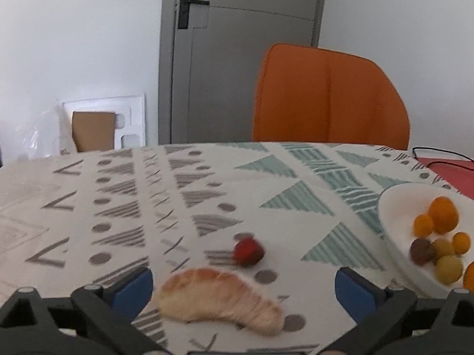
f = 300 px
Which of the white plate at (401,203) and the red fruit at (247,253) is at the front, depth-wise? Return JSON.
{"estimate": "red fruit"}
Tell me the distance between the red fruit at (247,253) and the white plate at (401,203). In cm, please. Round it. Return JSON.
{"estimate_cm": 18}
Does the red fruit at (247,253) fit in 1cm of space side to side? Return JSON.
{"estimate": false}
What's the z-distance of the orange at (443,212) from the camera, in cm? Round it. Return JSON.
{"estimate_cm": 28}
